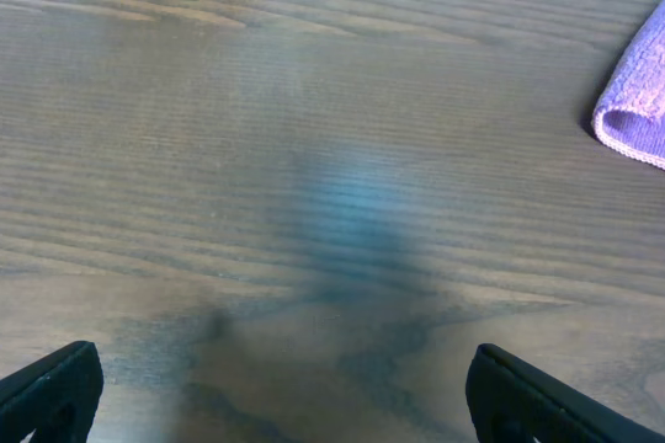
Input: What's the left-right, up-down, front-back correction to get the jaws on the cloth at (x=632, y=118)? Reply in plain English.
Output: About 21 cm to the right, 2 cm up and 17 cm forward.
